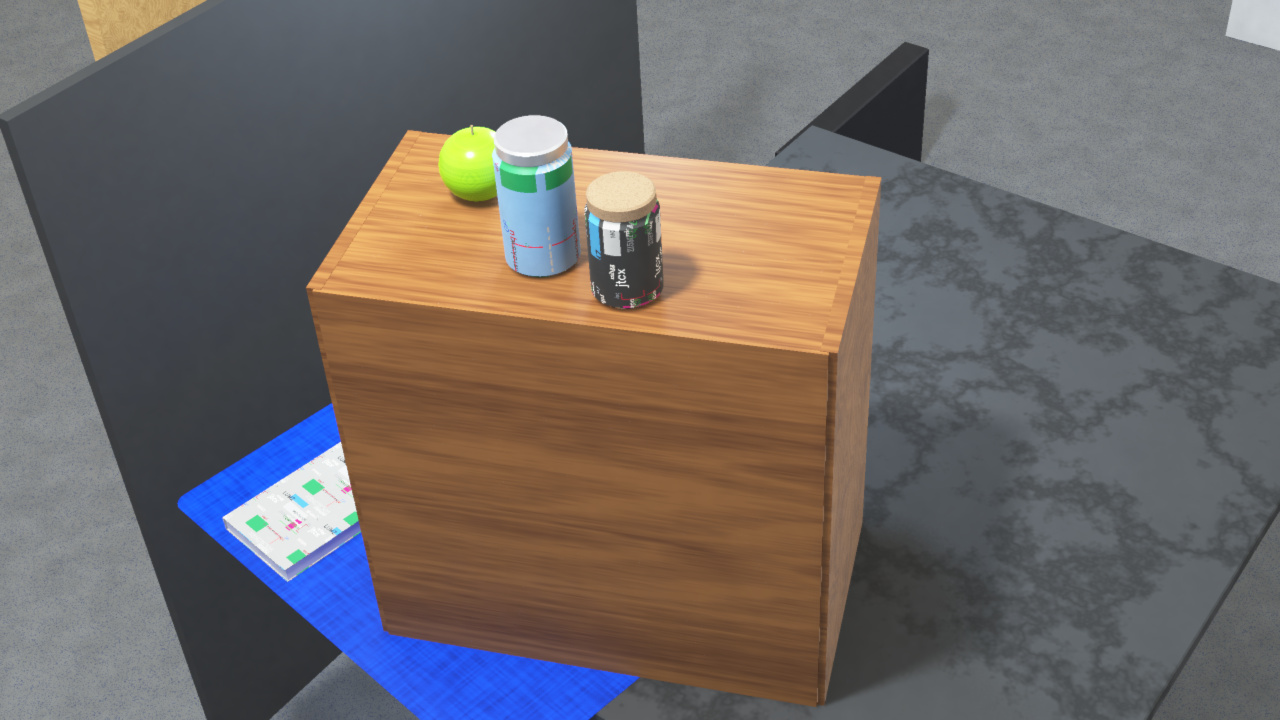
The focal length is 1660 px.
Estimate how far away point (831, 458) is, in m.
1.56
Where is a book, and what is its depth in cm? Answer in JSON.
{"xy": [299, 516], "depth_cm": 202.5}
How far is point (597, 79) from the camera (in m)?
2.77
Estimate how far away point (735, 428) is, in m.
1.56
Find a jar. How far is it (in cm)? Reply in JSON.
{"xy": [536, 196], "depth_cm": 151.2}
